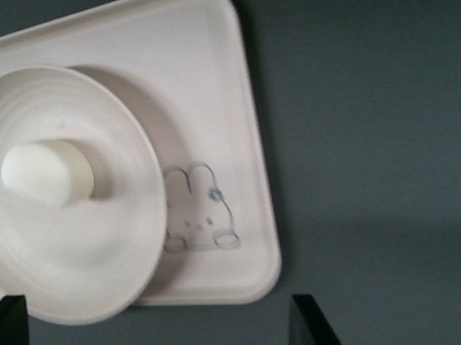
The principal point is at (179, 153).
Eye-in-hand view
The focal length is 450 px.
[request] Give three numbers, x, y, z, in centimetres: the position of the bun relative to the camera, with axes x right, y down, z forward.
[reply] (-9.3, 1.3, 31.1)
